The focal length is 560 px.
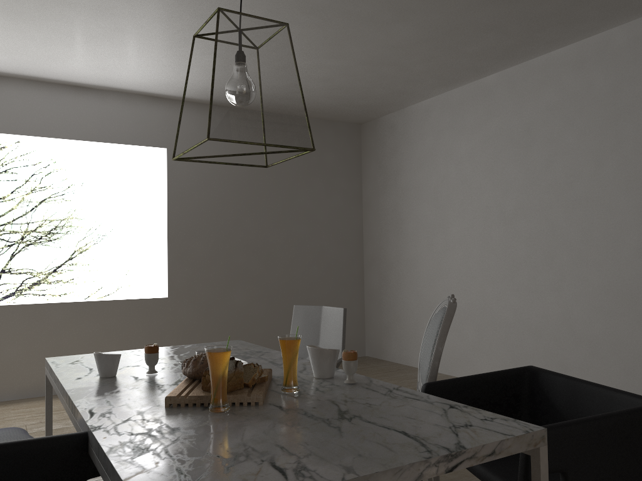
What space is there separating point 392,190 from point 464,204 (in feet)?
3.16

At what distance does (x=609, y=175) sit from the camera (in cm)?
344

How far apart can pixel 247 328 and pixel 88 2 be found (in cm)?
295

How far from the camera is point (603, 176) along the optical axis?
3.48 m

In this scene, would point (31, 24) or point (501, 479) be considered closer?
point (501, 479)

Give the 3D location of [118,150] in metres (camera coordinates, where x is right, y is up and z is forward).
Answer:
(-1.78, 0.79, 4.89)

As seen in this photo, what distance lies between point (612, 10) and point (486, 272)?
6.42 feet

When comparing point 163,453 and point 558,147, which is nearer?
point 163,453

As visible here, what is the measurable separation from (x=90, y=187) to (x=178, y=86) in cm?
119

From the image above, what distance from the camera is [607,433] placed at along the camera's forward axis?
4.43ft

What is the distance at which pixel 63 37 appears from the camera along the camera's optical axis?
11.2 ft

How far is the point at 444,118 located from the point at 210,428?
392 centimetres

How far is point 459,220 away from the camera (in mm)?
4543

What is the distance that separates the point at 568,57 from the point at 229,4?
2243mm

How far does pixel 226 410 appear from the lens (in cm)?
142

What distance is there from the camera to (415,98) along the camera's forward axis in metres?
4.85

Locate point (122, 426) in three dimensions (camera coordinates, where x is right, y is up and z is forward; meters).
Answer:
(-0.47, -0.44, 1.32)

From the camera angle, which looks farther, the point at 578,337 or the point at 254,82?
the point at 578,337

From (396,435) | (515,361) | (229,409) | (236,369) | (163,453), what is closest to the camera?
(163,453)

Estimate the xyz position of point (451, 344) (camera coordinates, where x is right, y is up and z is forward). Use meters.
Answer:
(1.08, -0.87, 4.61)

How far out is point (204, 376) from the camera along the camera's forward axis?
5.06 feet

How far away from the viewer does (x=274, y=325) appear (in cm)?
515

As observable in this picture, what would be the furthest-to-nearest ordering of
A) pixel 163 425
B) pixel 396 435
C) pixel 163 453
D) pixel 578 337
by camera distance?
1. pixel 578 337
2. pixel 163 425
3. pixel 396 435
4. pixel 163 453
